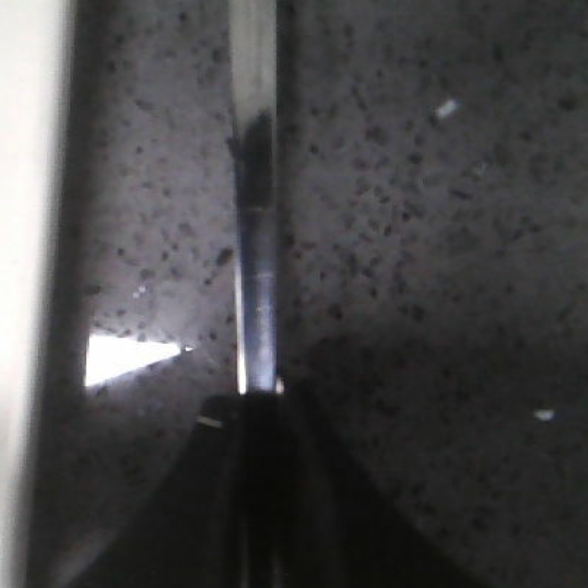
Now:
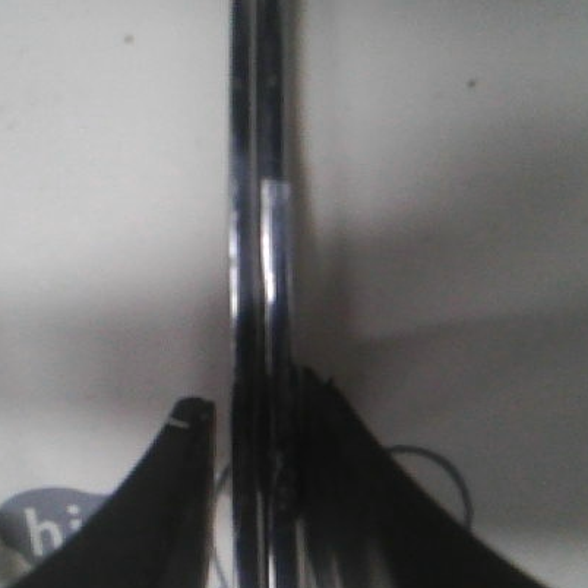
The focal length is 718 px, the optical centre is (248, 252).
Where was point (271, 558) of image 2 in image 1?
out of view
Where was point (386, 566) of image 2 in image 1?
on the gripper
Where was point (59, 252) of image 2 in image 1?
out of view
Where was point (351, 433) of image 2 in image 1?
on the gripper
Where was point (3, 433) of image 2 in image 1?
out of view
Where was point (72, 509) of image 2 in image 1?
out of view
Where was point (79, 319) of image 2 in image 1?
out of view
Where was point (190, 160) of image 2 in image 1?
out of view
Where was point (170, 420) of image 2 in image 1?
on the gripper
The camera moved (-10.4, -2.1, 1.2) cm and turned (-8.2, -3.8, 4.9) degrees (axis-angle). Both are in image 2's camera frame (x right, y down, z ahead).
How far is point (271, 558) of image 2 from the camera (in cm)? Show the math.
Same point in image 1: out of view, so can't triangulate
Estimated depth ≈ 12.9 cm
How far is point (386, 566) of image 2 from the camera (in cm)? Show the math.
Same point in image 1: it moves with the camera, so can't triangulate
Estimated depth ≈ 7.0 cm
